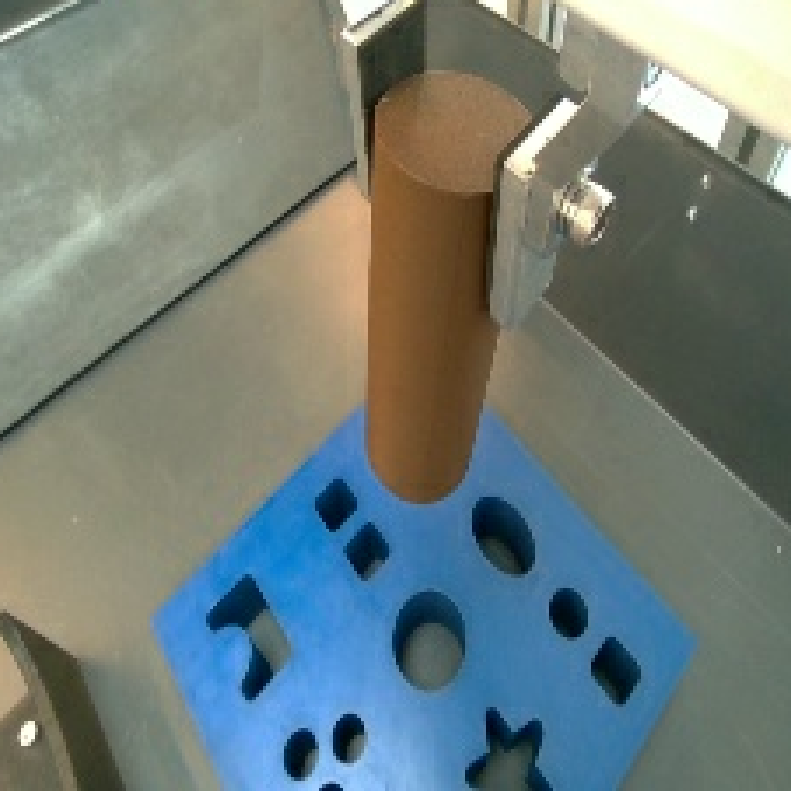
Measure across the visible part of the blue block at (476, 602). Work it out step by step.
Real span ≈ 29.8 cm
Edges: (166, 602), (659, 602)
Span in pixels = 659 - 166 = 493 px
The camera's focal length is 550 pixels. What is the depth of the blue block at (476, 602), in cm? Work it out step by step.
Distance from the camera = focal length * real span / span in pixels = 550 * 29.8 / 493 = 33.2 cm
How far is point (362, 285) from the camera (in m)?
0.516
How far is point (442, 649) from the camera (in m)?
0.354
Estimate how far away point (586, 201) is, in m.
0.108
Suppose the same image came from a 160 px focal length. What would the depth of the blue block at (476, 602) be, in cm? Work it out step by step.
Distance from the camera = focal length * real span / span in pixels = 160 * 29.8 / 493 = 9.7 cm
